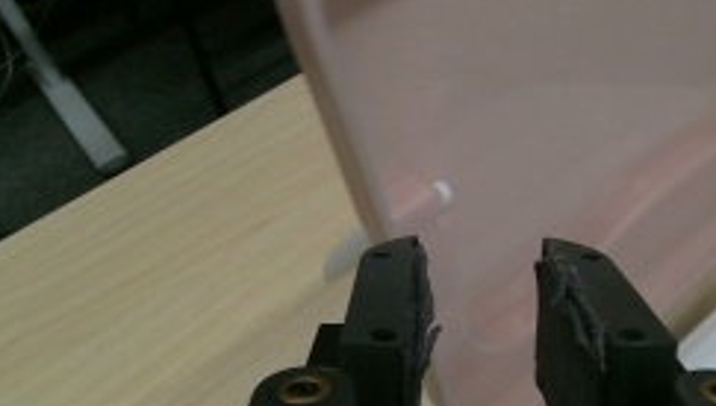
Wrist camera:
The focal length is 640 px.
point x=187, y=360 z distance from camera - 0.37 metres
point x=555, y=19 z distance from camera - 0.18 metres
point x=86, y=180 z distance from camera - 1.44 metres
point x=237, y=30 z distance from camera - 1.74 metres
